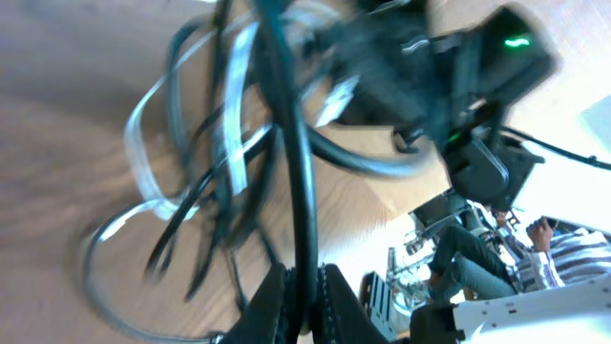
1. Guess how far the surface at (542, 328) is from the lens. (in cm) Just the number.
33
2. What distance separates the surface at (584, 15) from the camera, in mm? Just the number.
668
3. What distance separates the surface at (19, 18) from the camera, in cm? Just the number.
37
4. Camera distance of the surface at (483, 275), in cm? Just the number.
164
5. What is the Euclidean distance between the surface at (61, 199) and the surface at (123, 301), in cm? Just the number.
11
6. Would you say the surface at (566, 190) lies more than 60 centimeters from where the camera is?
no
